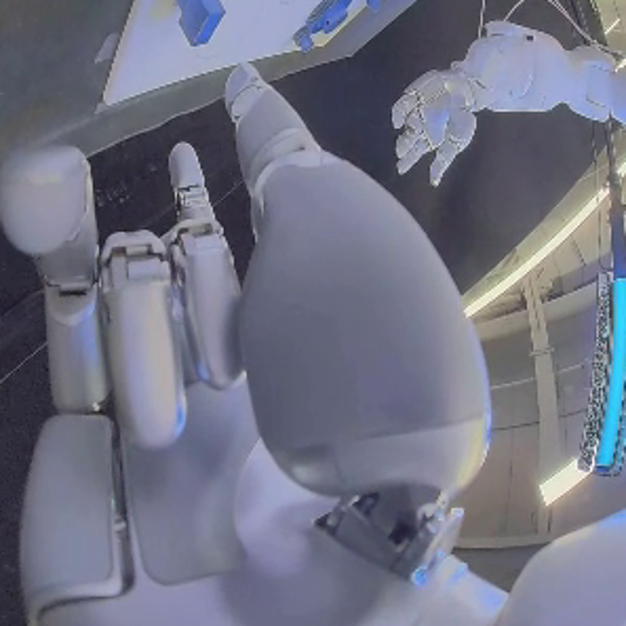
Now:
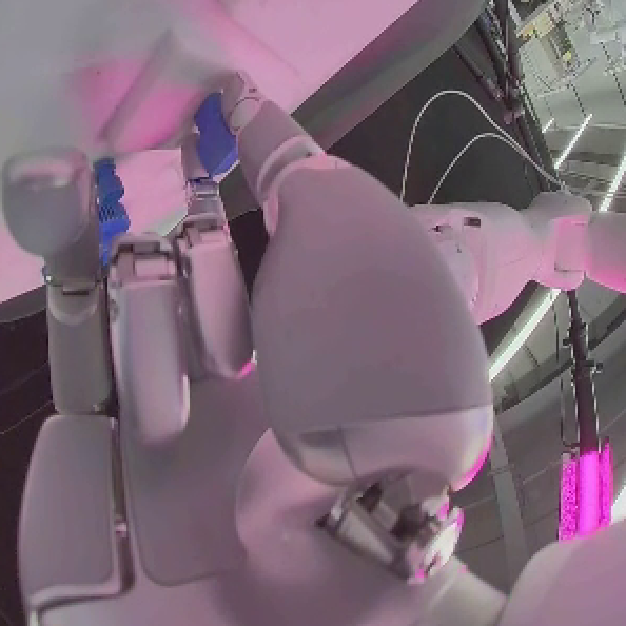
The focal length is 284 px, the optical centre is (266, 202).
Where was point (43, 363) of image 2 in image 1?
[172, 200]
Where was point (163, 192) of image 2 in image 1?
out of view
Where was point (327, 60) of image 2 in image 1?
out of view
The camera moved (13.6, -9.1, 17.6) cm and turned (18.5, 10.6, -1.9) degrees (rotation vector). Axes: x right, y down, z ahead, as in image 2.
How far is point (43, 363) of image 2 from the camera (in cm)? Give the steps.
In image 1: (172, 200)
Lens distortion: too large to triangulate
Depth ≈ 54.3 cm
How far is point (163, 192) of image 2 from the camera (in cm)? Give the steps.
In image 1: out of view, so can't triangulate
Depth ≈ 20.9 cm
